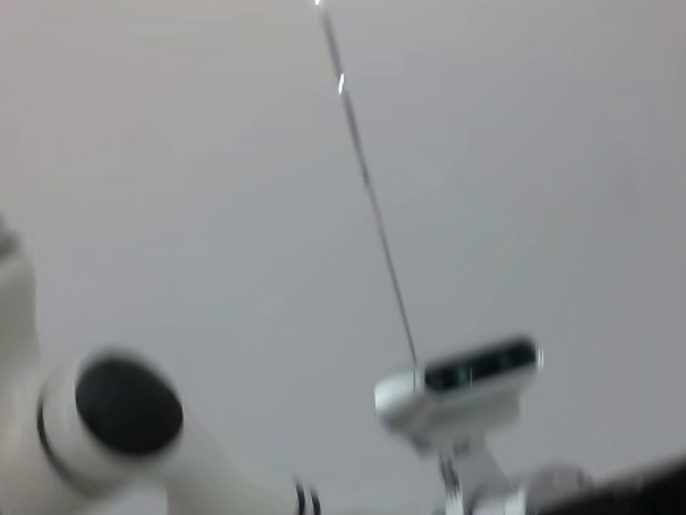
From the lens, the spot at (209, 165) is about 35.0 in away.
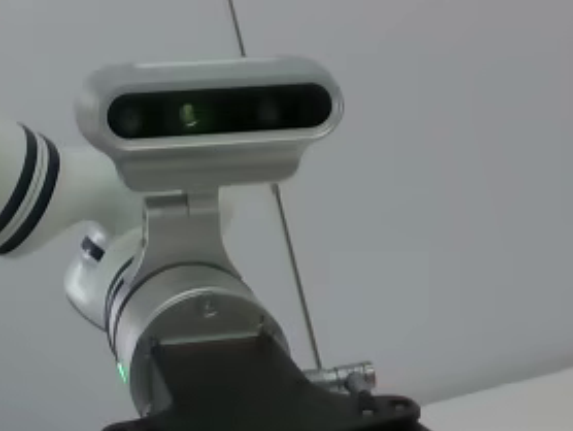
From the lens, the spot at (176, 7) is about 32.8 in away.
